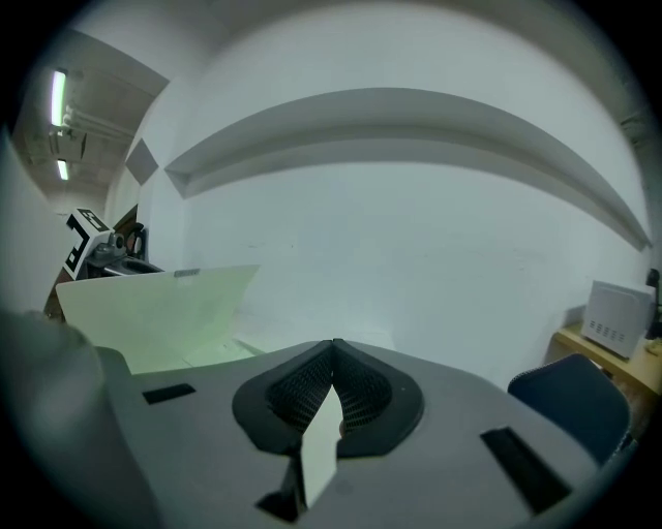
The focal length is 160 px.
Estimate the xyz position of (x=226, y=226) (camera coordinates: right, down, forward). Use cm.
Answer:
(-45.7, -16.5, 58.9)

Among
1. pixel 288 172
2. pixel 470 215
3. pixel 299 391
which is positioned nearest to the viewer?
pixel 299 391

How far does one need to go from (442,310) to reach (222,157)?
1092mm

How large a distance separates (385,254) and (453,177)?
0.34 meters

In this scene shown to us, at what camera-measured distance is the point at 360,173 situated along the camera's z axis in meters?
0.45

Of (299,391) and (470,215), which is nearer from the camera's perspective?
(299,391)

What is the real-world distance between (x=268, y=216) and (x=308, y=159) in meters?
0.25

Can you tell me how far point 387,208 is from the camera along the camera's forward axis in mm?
447

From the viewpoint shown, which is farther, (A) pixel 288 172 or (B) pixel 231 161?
(B) pixel 231 161

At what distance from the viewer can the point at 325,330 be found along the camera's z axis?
52.8 cm

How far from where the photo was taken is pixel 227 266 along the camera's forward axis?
60.5cm

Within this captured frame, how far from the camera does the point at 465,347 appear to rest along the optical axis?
0.42 m

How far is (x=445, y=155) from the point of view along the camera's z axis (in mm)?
384

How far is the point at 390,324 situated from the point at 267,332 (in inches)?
17.55

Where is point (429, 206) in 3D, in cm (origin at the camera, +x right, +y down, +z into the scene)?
(29.6, -18.0, 41.7)

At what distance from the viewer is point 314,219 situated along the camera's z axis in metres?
0.50

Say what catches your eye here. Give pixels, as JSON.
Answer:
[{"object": "raised cover", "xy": [155, 307]}]

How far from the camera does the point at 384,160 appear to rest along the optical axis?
1.417 feet
